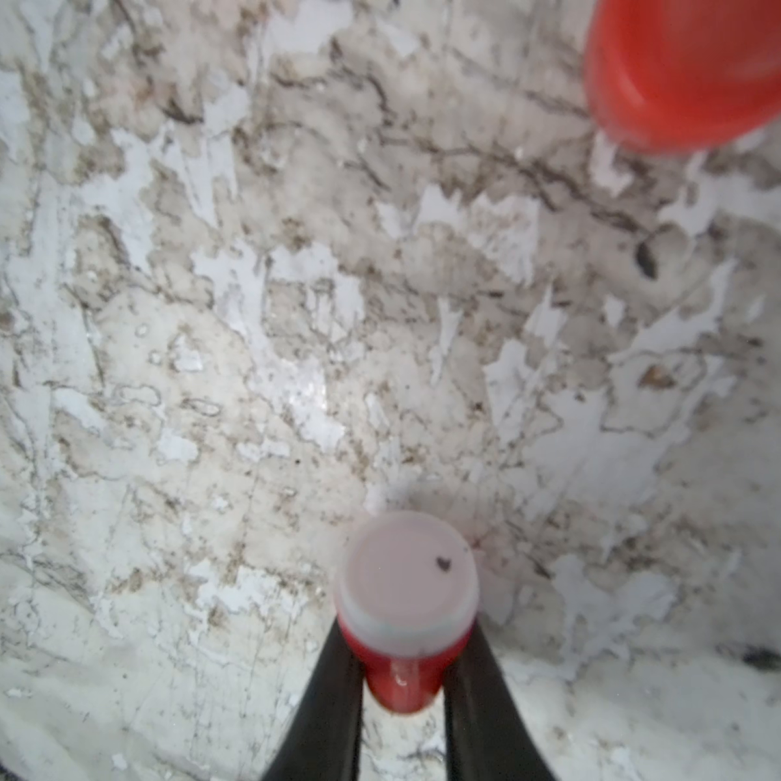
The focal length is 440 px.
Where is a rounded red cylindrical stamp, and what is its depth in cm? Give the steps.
Pixel: (418, 627)
Edge pixels: (335, 583), (468, 635)
Apparent span = √((468 - 335)² + (635 - 583)²) = 143 px
Real span ≈ 2.4 cm
Distance from the camera = focal length × real span / apparent span = 440 × 2.4 / 143 = 7.4 cm
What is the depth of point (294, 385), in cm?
9.1
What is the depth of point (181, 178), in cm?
8.3
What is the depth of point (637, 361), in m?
0.075
